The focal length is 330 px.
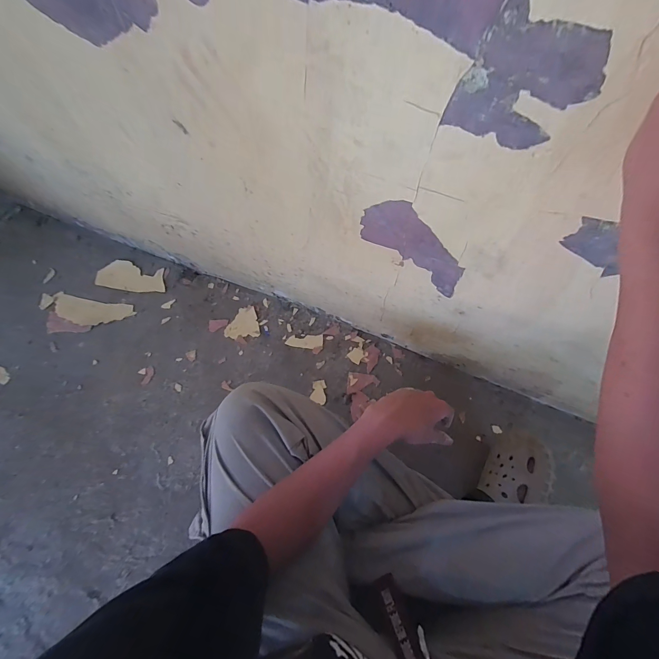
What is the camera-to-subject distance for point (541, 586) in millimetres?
402

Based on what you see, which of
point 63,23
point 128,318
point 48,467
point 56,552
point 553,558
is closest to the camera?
point 63,23

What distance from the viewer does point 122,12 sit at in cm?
31.6

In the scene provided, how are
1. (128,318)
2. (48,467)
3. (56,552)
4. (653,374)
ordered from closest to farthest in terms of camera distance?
(653,374) → (56,552) → (48,467) → (128,318)

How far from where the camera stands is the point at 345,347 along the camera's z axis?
29.15 inches

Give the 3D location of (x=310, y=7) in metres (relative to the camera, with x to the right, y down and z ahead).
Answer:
(-0.015, -0.247, 0.250)

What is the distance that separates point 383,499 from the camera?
507mm

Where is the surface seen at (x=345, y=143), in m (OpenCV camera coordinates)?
(0.016, -0.197, 0.346)

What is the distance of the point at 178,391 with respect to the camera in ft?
2.375

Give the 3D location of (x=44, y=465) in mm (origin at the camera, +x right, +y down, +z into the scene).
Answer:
(-593, 282, 678)

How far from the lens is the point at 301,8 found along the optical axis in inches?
9.98

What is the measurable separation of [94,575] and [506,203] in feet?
2.895

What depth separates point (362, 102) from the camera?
11.78 inches

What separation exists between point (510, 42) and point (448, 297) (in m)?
0.325

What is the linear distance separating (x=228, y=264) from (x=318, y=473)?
0.515 metres

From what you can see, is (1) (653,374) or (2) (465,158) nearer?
(1) (653,374)

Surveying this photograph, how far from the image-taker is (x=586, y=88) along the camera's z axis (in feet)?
0.747

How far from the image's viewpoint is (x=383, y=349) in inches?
29.16

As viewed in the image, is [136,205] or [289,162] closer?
[289,162]

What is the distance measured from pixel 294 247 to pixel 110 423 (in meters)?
0.566

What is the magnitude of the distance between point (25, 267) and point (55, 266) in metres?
0.065

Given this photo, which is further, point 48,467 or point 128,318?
point 128,318

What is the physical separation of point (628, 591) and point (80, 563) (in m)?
0.803
